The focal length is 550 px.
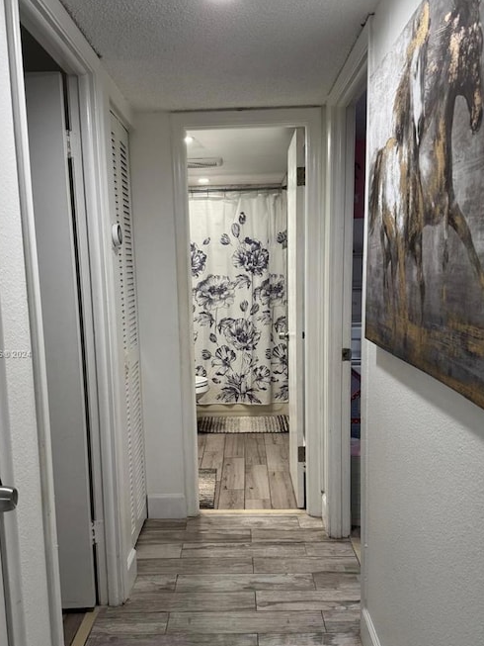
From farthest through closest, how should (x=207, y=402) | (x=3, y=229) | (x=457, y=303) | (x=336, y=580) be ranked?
(x=207, y=402) → (x=336, y=580) → (x=3, y=229) → (x=457, y=303)

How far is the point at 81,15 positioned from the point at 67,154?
1.54 feet

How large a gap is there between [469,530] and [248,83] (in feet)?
6.56

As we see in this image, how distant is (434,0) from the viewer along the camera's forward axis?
1.14m

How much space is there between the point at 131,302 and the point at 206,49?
123cm

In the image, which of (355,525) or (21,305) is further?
(355,525)

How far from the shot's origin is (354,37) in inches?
76.7

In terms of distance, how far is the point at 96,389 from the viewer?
6.91 feet

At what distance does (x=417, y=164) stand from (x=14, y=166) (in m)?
0.90

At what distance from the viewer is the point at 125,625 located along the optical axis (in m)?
2.07

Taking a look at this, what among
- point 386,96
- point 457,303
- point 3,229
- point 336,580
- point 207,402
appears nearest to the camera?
point 457,303

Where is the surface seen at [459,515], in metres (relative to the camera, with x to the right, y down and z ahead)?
(0.42, 0.37, 1.07)

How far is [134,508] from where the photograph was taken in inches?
105

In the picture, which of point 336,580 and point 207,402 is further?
point 207,402

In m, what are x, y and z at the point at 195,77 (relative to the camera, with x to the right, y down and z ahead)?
(-0.19, -0.99, 2.29)

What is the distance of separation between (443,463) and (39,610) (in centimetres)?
103

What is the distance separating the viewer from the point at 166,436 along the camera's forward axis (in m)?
2.99

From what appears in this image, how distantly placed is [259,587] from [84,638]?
75cm

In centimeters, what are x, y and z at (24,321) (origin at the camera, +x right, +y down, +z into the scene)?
(-52, 0, 129)

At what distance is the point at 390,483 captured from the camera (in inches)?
62.6

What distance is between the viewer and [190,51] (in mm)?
2013

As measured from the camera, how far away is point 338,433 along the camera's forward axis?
2765 mm

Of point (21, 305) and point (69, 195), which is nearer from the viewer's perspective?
point (21, 305)
